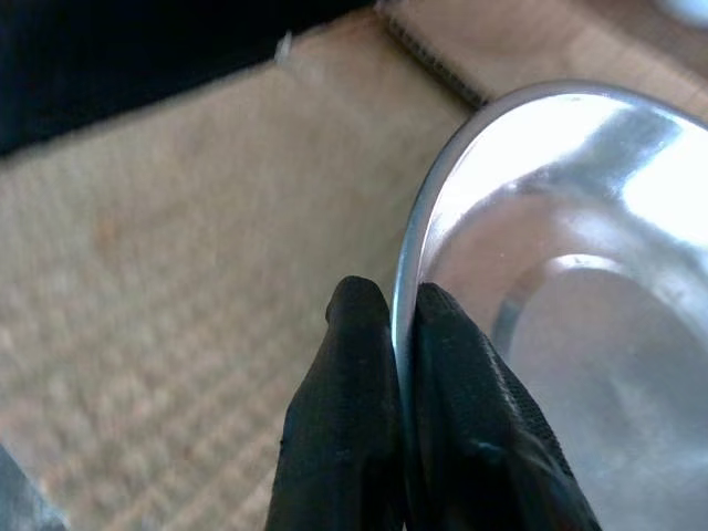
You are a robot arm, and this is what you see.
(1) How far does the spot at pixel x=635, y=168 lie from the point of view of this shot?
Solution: Approximately 15.9 centimeters
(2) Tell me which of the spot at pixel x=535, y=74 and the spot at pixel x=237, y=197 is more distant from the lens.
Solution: The spot at pixel x=535, y=74
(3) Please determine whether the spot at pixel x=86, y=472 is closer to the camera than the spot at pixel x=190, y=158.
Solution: Yes
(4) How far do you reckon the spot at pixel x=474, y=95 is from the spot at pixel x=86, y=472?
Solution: Approximately 18.8 centimeters
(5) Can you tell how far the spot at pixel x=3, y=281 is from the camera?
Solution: Approximately 11.2 centimeters
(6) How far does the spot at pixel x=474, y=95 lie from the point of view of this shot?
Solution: Approximately 19.4 centimeters
